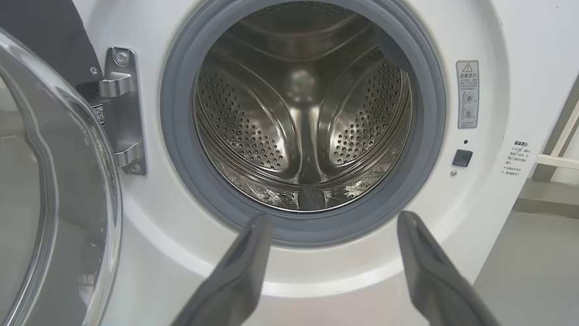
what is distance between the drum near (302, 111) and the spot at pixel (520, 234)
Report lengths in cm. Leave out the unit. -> 106.5
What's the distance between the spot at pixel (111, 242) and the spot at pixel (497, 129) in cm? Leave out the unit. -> 42.4
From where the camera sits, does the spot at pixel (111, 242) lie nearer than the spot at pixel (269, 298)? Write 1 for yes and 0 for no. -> 1
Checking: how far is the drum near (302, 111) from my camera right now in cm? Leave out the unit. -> 75.2
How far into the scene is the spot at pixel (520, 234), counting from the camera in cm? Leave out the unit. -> 113.7
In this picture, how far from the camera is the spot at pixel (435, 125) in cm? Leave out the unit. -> 37.8
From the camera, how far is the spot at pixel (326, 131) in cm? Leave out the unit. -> 75.7
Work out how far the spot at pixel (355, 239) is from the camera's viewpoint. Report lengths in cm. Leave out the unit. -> 45.2
